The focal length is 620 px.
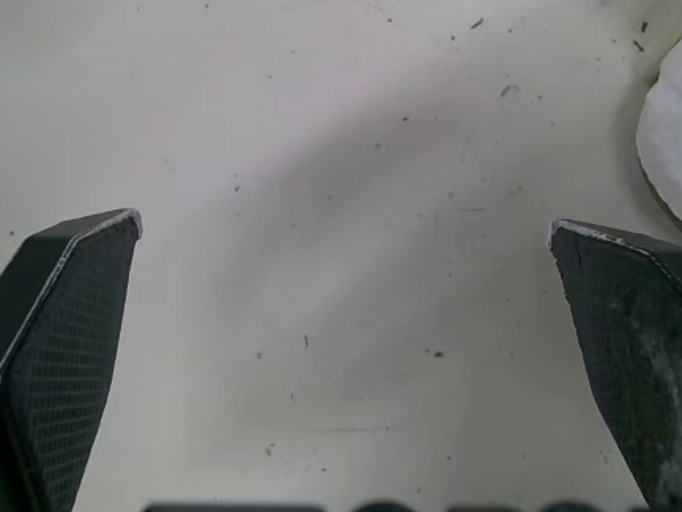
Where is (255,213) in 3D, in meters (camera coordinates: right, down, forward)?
(-0.020, -0.010, 0.146)

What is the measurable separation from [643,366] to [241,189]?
9.7 centimetres

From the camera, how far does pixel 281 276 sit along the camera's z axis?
0.461 ft

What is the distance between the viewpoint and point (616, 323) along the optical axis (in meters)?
0.087

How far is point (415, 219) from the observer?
5.46 inches

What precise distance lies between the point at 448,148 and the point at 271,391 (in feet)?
0.219

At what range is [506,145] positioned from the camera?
14.0cm

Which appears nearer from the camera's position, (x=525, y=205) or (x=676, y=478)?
(x=676, y=478)

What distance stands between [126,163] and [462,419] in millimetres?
102

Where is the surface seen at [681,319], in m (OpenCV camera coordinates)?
(0.038, 0.007, 0.073)

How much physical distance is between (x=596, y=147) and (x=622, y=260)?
0.061 m

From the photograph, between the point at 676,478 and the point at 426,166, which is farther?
the point at 426,166

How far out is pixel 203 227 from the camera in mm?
148

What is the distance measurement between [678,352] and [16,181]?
0.155m

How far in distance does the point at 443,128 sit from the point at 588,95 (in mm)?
33

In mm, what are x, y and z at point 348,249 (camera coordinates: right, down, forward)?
(2, -2, 140)

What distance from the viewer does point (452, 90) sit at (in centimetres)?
14.8

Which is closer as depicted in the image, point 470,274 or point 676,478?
point 676,478

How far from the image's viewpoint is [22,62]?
6.82 inches

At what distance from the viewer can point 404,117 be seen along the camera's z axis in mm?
147

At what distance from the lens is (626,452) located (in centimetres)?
8.6
